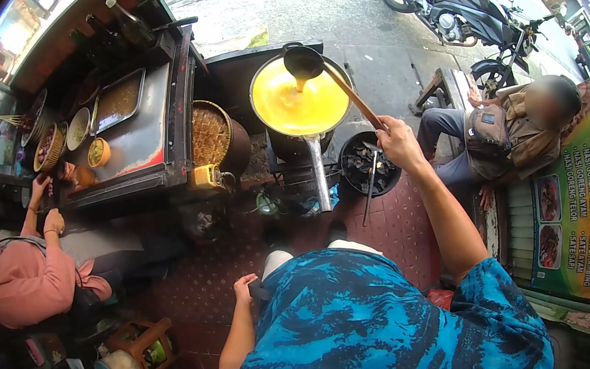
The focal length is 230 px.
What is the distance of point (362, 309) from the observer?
0.819 ft

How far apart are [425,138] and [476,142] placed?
37.0 centimetres

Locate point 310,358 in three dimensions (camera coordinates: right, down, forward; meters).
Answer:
(0.014, 0.182, 0.187)

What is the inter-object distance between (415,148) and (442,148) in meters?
1.325

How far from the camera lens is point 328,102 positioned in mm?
705

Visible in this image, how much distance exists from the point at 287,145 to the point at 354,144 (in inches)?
12.85

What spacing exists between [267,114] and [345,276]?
533 millimetres

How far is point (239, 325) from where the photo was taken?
46.8cm

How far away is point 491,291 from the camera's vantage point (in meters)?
0.202

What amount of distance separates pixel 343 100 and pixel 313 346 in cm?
67.8

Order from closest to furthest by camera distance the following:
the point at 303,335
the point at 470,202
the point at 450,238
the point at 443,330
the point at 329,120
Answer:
the point at 443,330 → the point at 303,335 → the point at 450,238 → the point at 329,120 → the point at 470,202

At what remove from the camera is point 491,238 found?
0.884 metres

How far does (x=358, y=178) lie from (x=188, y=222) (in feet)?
2.960

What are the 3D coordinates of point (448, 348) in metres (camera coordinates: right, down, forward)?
(0.147, 0.157, 0.136)

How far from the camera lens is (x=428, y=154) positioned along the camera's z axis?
1290 millimetres

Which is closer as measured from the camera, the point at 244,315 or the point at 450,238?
the point at 450,238

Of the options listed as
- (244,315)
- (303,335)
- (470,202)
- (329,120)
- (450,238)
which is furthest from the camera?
(470,202)

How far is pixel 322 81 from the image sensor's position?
2.337ft

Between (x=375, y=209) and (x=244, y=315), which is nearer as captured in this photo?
(x=244, y=315)

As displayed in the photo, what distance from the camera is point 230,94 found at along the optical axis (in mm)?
1143

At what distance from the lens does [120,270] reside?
0.611 meters

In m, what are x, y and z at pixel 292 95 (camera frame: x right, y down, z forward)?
(-0.010, -0.282, 0.686)

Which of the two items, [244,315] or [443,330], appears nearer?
[443,330]
